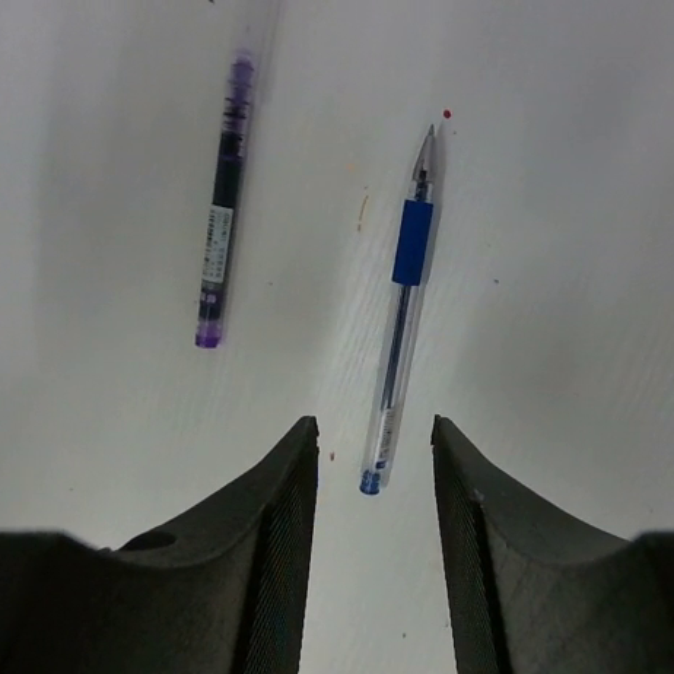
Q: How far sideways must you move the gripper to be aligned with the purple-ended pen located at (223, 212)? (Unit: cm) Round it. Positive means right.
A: -6
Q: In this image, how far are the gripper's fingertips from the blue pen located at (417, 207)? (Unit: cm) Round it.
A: 9
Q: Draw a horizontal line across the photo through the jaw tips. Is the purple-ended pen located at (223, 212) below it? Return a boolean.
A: false
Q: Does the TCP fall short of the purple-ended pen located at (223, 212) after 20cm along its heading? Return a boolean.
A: false
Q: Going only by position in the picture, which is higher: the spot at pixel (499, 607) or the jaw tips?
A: the jaw tips
